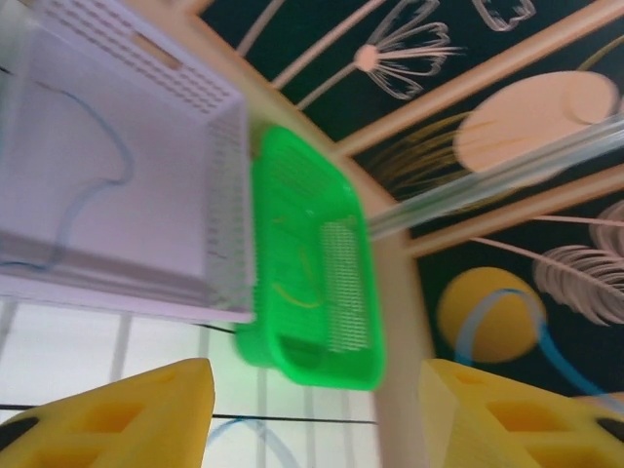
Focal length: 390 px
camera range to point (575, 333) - 61 centimetres
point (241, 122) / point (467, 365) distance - 57 centimetres
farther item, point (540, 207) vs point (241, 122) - Point (540, 207)
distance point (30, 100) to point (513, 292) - 76 centimetres
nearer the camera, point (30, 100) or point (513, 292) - Point (30, 100)
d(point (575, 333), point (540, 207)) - 24 centimetres
